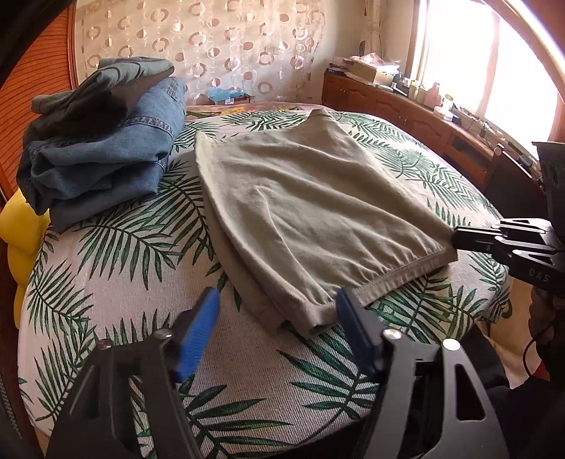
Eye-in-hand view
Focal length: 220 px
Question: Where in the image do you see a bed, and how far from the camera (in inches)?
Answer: (117, 254), 5.8 inches

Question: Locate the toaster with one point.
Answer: No toaster in view, so I can't say.

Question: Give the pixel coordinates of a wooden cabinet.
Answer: (406, 109)

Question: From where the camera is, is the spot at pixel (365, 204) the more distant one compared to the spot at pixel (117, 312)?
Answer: yes

